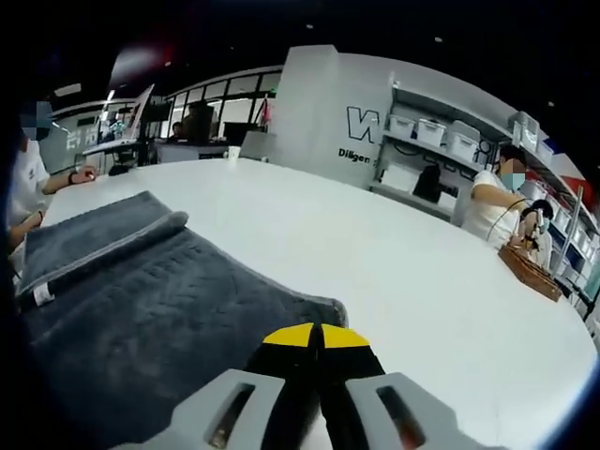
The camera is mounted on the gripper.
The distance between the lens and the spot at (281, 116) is 98.9 in.
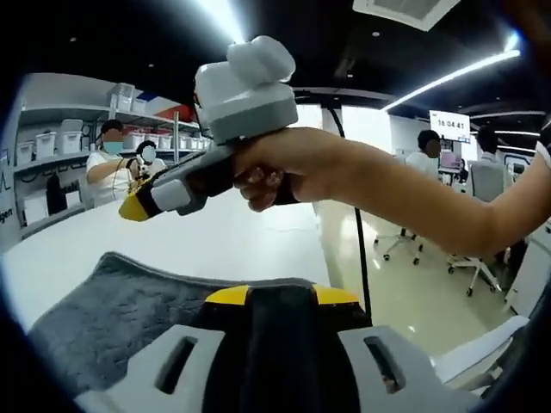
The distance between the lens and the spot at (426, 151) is 45.0 in.
